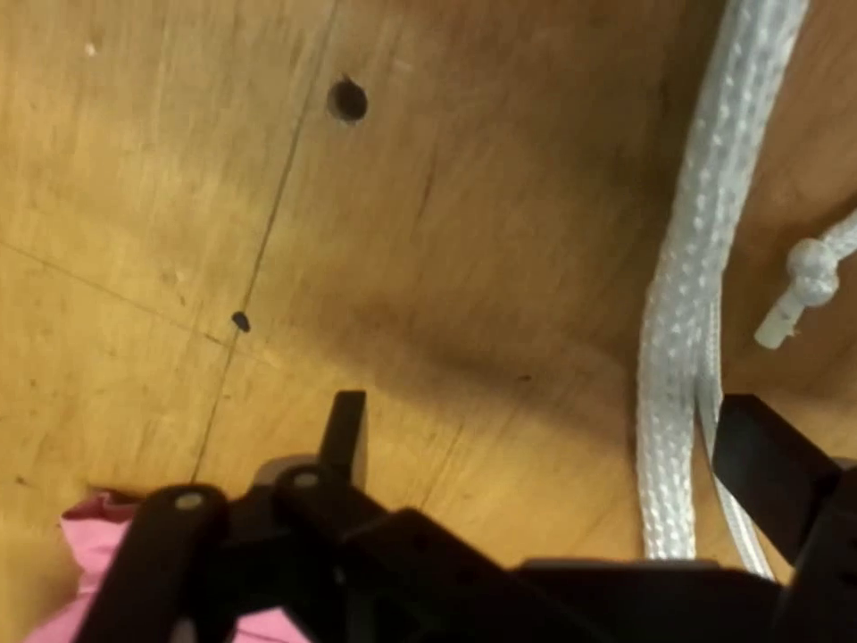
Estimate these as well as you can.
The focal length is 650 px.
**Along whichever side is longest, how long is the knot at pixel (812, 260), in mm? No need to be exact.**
About 16 millimetres

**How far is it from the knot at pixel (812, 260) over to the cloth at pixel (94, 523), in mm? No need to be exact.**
About 227 millimetres

